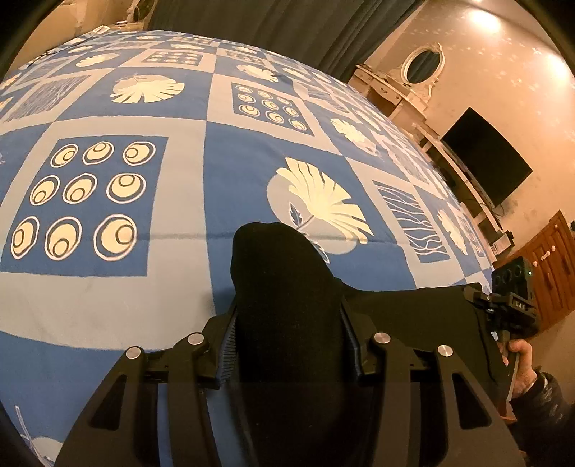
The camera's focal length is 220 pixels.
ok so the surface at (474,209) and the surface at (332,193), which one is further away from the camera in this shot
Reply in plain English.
In this photo, of the surface at (474,209) and the surface at (332,193), the more distant one is the surface at (474,209).

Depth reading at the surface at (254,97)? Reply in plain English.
The distance from the camera to the surface at (254,97) is 341 millimeters.

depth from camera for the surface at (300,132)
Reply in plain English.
From the lens, the surface at (300,132) is about 324 millimeters away.

